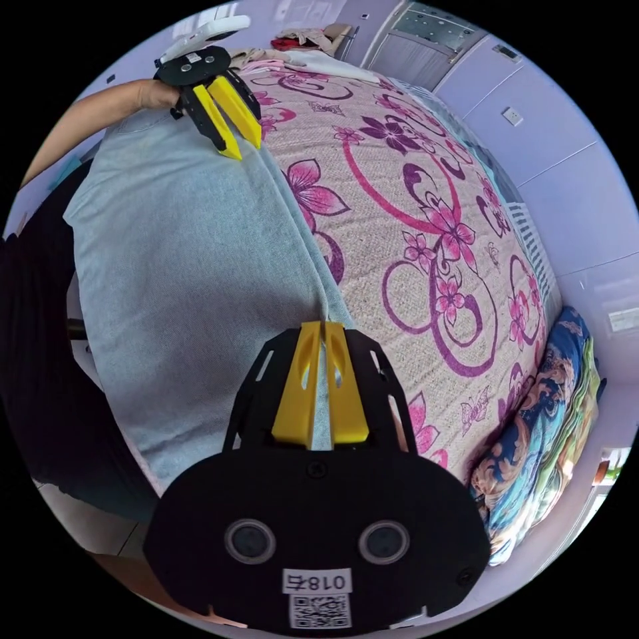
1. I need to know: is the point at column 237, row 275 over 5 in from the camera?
yes
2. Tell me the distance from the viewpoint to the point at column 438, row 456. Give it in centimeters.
22.2 cm
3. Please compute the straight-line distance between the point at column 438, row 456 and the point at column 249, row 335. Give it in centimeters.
33.0 cm
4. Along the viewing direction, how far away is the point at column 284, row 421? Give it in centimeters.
6.4 cm
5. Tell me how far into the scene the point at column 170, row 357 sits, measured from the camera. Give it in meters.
0.147 m
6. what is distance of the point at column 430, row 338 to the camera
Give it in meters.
0.228 m
